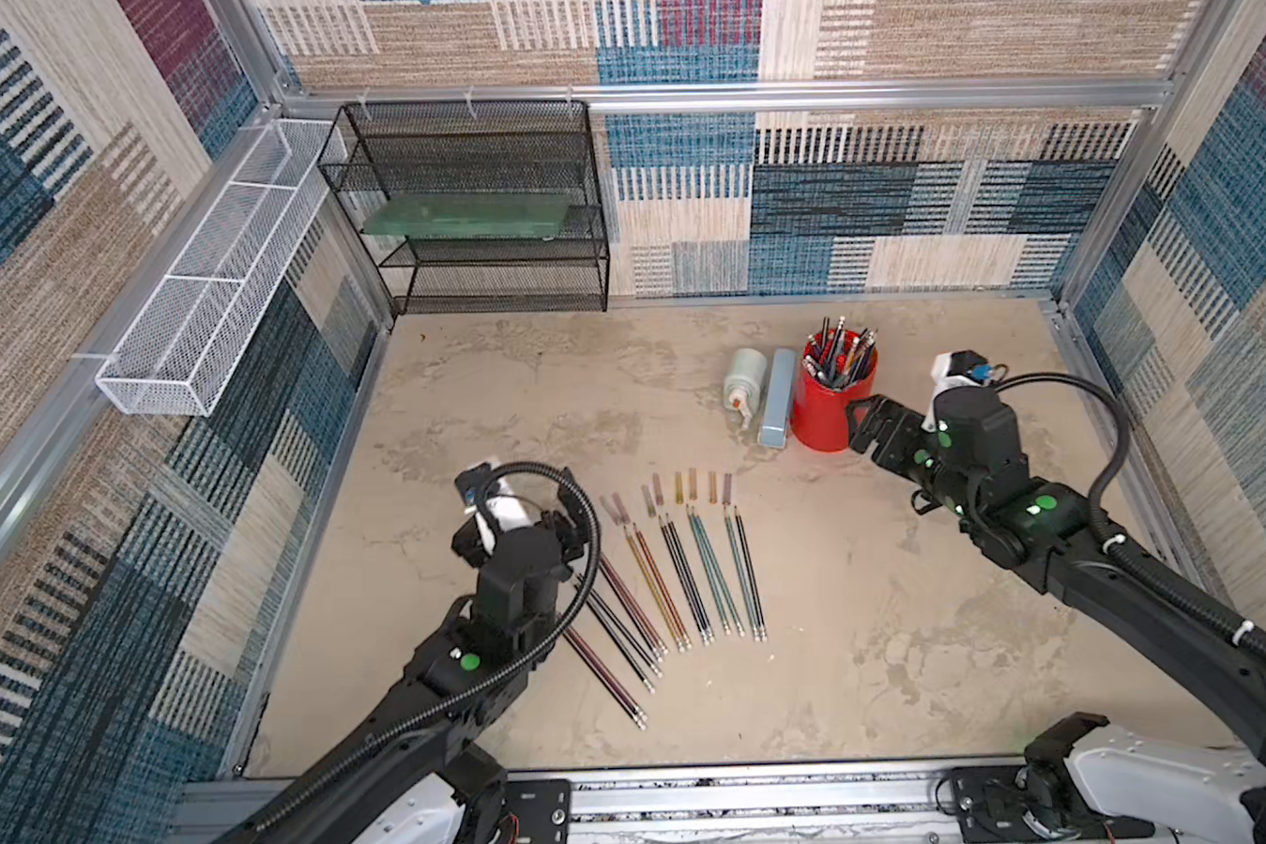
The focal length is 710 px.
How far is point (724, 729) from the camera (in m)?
0.809
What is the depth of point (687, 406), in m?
1.101
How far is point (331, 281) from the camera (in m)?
1.108
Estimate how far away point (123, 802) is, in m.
0.695
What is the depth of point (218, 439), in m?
0.838
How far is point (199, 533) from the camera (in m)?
0.806
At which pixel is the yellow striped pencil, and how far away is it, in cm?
(680, 642), 86.2 cm
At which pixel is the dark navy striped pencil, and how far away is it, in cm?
(707, 636), 87.0 cm
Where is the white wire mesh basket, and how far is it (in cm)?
(176, 358), 71.3 cm
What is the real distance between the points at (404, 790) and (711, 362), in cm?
74.5
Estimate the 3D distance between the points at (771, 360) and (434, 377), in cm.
53.8
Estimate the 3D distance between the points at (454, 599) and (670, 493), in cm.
41.2
